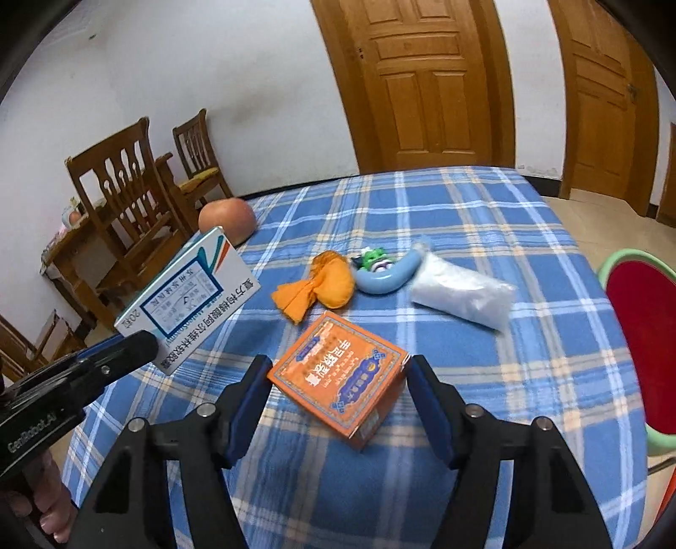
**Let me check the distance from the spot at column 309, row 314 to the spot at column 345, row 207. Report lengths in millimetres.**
169

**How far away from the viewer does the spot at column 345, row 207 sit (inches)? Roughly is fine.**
12

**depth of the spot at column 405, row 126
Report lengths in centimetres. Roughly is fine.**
139

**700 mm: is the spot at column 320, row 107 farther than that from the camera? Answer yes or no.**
yes

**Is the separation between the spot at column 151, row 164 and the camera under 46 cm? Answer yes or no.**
no

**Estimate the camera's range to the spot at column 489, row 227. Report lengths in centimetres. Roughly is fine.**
22

